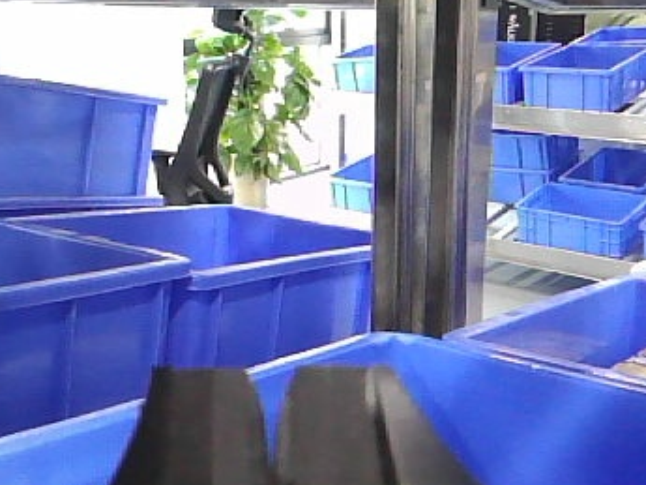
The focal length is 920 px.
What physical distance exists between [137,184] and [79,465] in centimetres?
83.8

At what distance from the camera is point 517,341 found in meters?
0.836

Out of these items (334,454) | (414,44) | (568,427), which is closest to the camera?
(334,454)

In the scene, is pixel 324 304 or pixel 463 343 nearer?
pixel 463 343

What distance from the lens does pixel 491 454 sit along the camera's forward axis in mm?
681

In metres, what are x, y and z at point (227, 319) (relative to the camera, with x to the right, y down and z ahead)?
(-0.089, 0.071, 0.863)

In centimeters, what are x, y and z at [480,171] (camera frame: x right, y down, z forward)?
(15.9, -7.3, 95.4)

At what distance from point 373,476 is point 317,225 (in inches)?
40.99

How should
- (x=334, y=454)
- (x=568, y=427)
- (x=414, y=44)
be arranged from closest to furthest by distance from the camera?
1. (x=334, y=454)
2. (x=568, y=427)
3. (x=414, y=44)

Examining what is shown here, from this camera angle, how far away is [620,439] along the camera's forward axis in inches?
24.60

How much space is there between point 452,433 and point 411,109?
34.0 cm

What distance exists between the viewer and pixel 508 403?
2.198 ft

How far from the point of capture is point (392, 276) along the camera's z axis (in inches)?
36.74

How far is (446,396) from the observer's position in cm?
69.9

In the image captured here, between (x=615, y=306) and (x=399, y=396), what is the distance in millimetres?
973

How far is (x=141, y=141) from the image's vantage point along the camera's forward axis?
1.252m

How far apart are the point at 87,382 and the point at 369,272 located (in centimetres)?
38.5

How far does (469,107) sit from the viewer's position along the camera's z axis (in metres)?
0.926

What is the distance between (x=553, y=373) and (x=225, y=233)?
64.3 centimetres

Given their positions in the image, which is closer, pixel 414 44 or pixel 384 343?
pixel 384 343

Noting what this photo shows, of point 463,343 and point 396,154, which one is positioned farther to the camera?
point 396,154

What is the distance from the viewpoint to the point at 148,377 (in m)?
0.788

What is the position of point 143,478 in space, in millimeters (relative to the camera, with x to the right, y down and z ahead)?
(-17, 22, 89)
